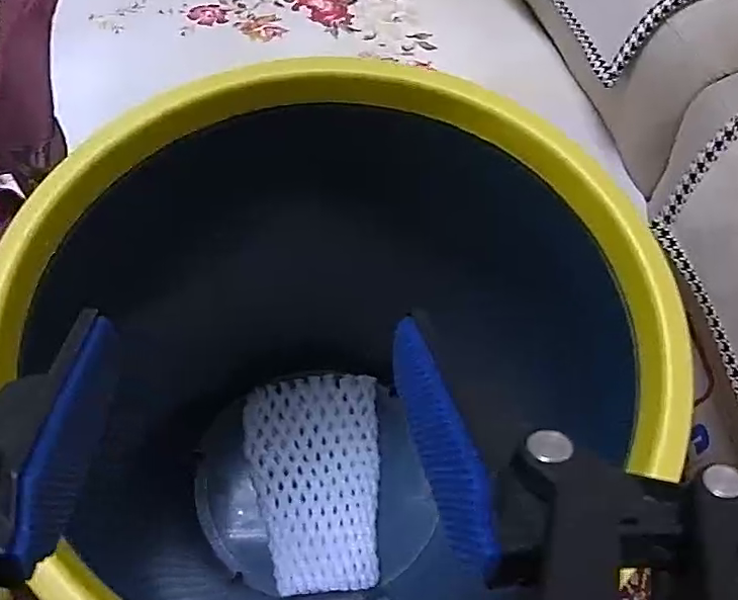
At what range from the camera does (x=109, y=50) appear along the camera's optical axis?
930mm

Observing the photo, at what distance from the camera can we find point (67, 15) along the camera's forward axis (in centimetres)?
97.9

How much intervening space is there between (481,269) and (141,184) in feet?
0.501

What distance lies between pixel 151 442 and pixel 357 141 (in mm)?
201

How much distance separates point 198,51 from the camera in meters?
0.938

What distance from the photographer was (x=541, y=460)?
3.23 inches

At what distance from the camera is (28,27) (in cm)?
33.1

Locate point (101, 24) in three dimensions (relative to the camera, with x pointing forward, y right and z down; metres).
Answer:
(0.964, -0.476, -0.489)

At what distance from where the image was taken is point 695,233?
2.147ft

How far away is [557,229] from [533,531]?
178 millimetres

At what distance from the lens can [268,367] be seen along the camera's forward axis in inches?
15.38

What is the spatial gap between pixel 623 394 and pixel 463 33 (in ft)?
3.047

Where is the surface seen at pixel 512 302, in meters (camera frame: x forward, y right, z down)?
(0.274, 0.064, 0.003)

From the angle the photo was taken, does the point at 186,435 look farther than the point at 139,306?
Yes

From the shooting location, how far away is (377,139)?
0.829ft

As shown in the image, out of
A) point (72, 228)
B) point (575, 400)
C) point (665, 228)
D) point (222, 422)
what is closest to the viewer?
point (72, 228)

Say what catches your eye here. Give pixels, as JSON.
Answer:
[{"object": "white foam net sleeve", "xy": [320, 480]}]

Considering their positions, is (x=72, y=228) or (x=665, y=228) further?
(x=665, y=228)
